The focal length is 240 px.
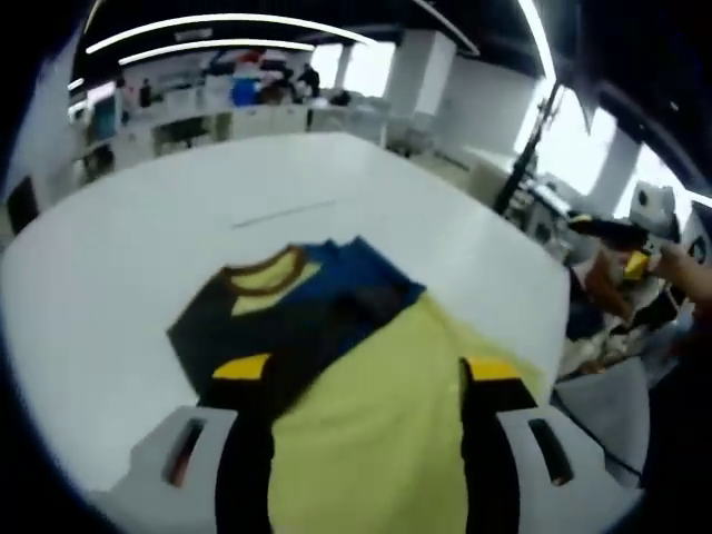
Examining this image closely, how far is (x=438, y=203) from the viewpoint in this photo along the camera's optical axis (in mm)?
647

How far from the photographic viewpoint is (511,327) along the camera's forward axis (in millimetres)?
340

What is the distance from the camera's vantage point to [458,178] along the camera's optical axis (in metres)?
3.70

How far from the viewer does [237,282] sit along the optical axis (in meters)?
0.28

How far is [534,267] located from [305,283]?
1.865 feet

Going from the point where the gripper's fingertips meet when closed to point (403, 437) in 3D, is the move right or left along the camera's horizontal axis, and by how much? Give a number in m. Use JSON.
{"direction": "right", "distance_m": 0.042}

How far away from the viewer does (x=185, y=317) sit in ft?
0.74

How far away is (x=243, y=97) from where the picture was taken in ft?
5.35

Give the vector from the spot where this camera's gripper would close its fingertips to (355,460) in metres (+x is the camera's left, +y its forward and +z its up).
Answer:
(0.006, 0.040, -0.137)

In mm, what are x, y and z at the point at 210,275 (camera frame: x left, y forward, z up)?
(221, 288, -21)

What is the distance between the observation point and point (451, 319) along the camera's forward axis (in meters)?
0.32

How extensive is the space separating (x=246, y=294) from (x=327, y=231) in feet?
0.64

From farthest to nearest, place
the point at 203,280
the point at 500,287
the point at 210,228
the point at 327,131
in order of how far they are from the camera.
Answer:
1. the point at 327,131
2. the point at 500,287
3. the point at 210,228
4. the point at 203,280

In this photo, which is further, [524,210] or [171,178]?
[524,210]

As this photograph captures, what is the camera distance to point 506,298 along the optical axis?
0.39 m

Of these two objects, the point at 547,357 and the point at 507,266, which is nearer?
the point at 547,357

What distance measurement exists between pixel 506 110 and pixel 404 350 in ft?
16.65

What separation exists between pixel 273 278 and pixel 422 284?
0.755 ft

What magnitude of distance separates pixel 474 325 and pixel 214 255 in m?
0.42

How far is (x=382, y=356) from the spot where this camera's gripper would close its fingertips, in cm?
15.3

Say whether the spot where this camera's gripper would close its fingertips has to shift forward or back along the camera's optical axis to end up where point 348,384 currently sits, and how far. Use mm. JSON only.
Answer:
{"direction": "forward", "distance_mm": 103}

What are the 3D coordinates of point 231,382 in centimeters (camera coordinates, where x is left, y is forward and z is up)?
(5.4, 7.6, -5.0)

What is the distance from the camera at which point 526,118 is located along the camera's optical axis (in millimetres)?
3095

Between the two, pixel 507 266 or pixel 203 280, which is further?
pixel 507 266

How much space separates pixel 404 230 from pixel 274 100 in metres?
2.23

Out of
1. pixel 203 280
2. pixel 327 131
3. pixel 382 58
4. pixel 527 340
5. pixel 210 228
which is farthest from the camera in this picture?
pixel 382 58

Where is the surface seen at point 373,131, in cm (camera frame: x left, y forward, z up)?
(-8.8, 220.3, 133.8)
